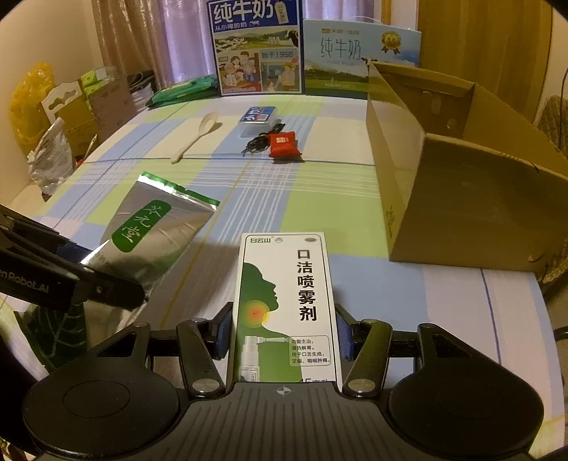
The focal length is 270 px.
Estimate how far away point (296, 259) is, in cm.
14.8
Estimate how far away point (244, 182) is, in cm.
34.4
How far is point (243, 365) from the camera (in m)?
0.107
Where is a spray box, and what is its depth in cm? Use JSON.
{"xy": [284, 327], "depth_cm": 12.0}
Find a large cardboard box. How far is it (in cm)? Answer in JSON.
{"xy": [474, 184], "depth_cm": 15.9}
